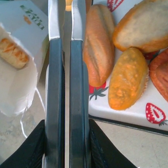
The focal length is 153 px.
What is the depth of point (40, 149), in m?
0.07
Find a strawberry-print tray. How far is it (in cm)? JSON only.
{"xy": [108, 111], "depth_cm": 32.5}
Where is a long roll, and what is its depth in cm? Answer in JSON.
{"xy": [98, 41], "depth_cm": 32.0}
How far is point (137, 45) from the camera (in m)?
0.27
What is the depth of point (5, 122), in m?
0.55
